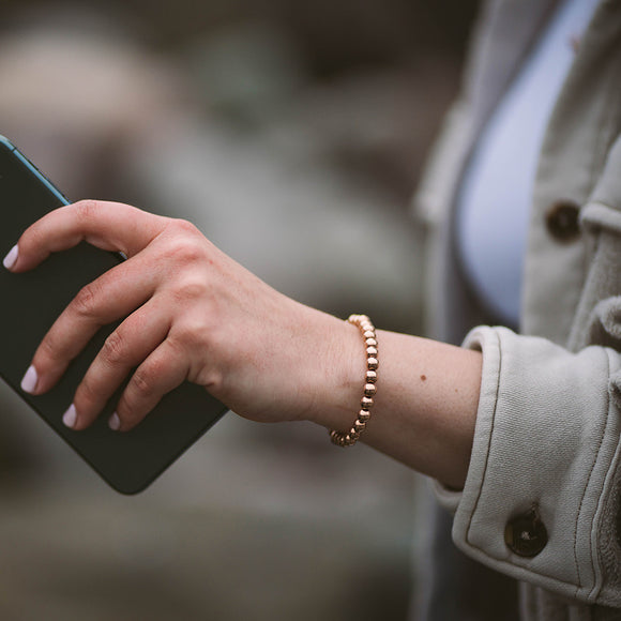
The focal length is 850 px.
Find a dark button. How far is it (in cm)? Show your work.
Location: (526, 533)
Edge pixels: (520, 556), (534, 504)
Size in the image = √((534 - 520)² + (556 - 504)²) = 54 px
Real size ≈ 2.3 cm
Depth = focal length · real size / size in the image = 850 · 2.3 / 54 = 36.2 cm
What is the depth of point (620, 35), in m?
0.427
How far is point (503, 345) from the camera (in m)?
0.366
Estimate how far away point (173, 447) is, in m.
0.380
